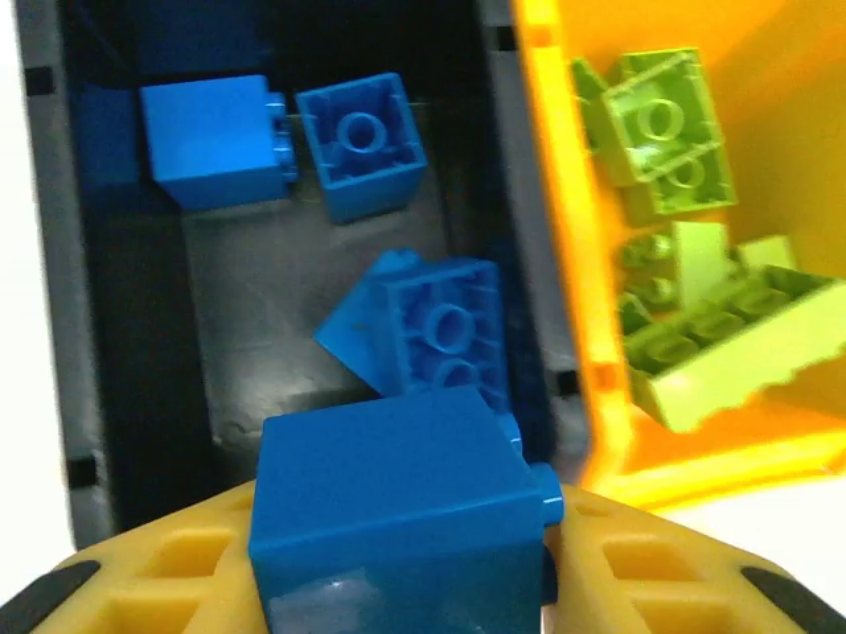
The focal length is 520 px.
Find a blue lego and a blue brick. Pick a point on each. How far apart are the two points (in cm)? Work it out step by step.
Blue lego: at (362, 138), depth ≈ 16.5 cm
Blue brick: at (401, 515), depth ≈ 6.6 cm
Gap in the image plane ≈ 8.4 cm
Depth gap = 16.5 - 6.6 = 9.9 cm
Distance = √(gap in the image plane² + depth gap²) = √(8.4² + 9.9²) = 13.0 cm
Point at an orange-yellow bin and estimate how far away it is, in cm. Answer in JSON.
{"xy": [773, 53], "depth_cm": 18.1}
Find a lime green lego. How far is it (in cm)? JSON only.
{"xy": [771, 322], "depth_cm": 14.9}
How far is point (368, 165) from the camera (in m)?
0.165
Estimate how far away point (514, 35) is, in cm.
13.4
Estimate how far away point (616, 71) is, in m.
0.193
